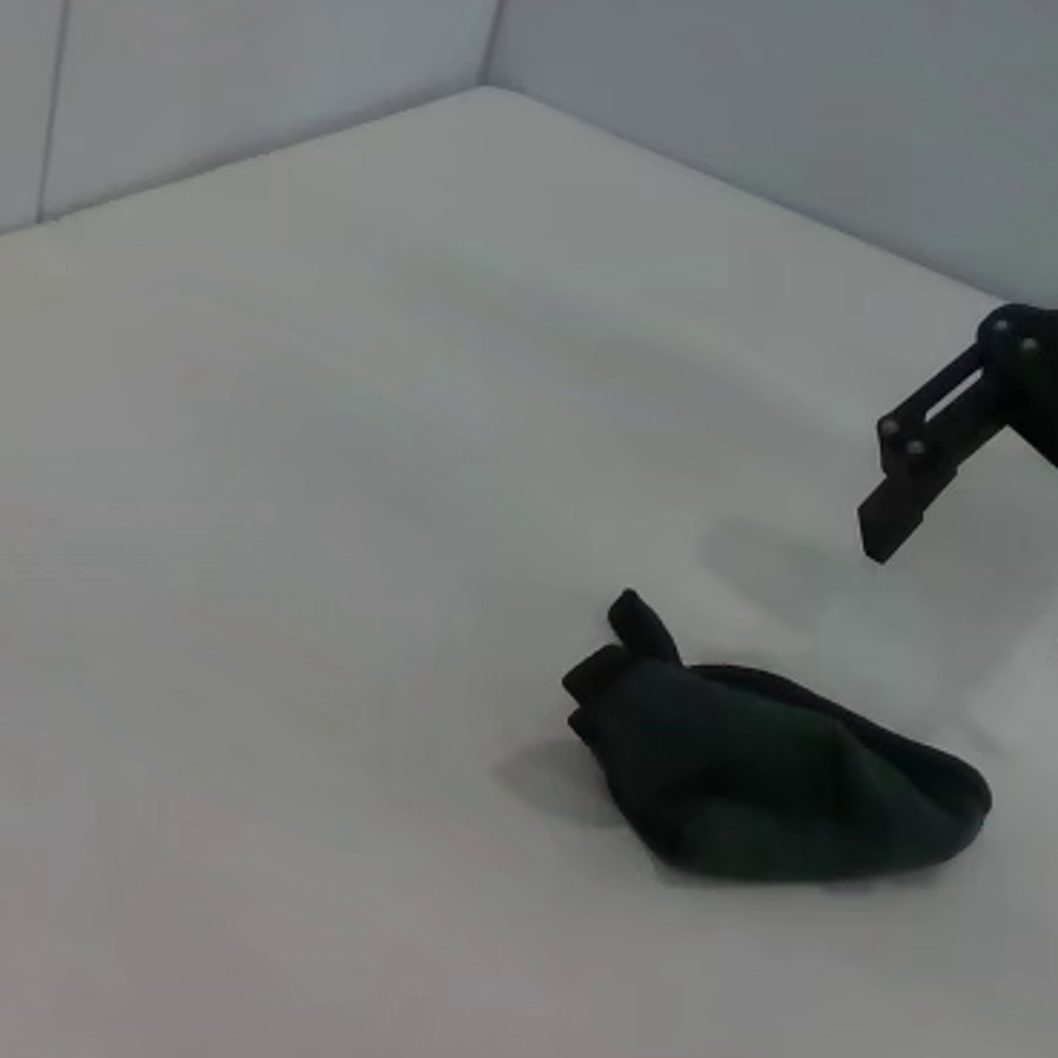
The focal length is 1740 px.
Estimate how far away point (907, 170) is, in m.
0.956
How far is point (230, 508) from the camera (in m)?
0.574
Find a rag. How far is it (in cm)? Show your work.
Location: (775, 778)
Edges: (563, 683), (922, 869)
Size in the image = sqrt((922 - 563)^2 + (869 - 683)^2) = 404 px
Real size: about 11.7 cm
Distance = focal length * real size / size in the image = 1740 * 11.7 / 404 = 50.4 cm
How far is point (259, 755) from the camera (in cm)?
47.6
